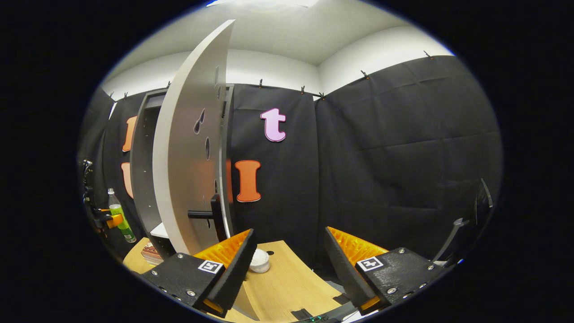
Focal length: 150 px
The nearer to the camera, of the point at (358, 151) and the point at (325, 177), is the point at (358, 151).
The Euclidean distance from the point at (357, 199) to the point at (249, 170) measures 33 cm.
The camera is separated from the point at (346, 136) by 40 cm.
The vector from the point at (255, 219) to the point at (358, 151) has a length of 38 cm.
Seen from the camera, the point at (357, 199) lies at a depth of 37 cm.
